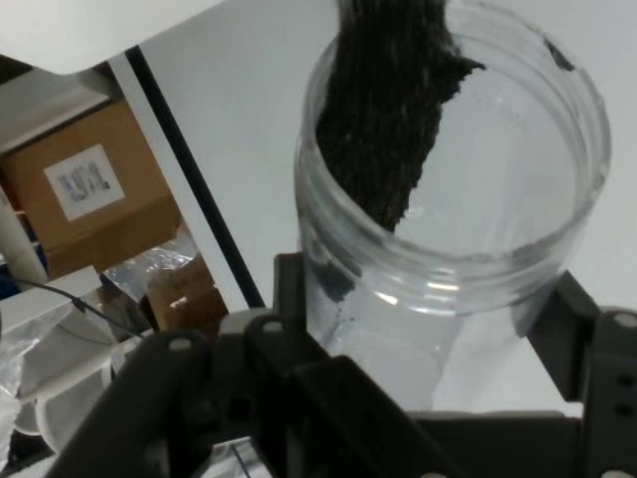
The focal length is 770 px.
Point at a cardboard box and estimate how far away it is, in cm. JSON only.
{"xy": [80, 183], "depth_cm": 126.5}
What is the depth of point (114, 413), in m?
0.117
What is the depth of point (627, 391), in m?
0.116
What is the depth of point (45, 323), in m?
1.428
